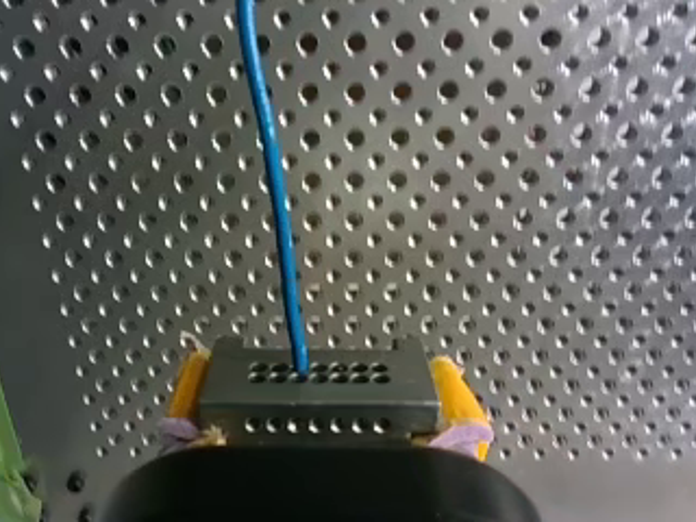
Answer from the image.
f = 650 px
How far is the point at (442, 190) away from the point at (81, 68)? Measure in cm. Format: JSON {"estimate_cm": 17}
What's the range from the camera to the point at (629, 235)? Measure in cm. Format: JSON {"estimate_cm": 33}
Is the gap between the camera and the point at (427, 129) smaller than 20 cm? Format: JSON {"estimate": false}
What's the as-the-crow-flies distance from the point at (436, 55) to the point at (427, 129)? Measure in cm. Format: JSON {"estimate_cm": 3}
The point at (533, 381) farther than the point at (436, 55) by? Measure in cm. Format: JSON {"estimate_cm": 9}
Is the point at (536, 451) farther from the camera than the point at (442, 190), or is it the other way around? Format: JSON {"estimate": "point at (536, 451)"}
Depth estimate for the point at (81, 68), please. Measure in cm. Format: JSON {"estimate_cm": 28}
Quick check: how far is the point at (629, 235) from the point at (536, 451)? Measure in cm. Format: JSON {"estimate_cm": 14}
